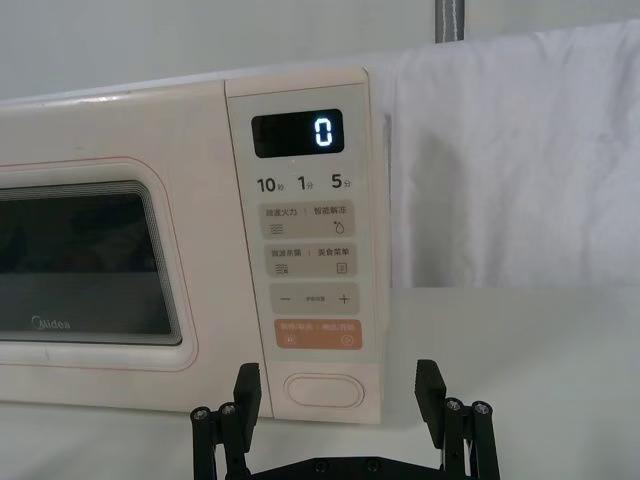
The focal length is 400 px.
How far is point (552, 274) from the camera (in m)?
0.556
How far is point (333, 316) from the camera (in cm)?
25.5
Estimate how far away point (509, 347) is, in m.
0.378
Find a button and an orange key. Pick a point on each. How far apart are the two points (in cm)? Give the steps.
Button: at (324, 390), depth ~ 27.6 cm
Orange key: at (320, 334), depth ~ 26.1 cm
Offset in the image plane ~ 4.3 cm
Depth offset = 27.6 - 26.1 = 1.5 cm
Total distance = sqrt(offset in the image plane**2 + depth offset**2) = sqrt(4.3**2 + 1.5**2) = 4.6 cm
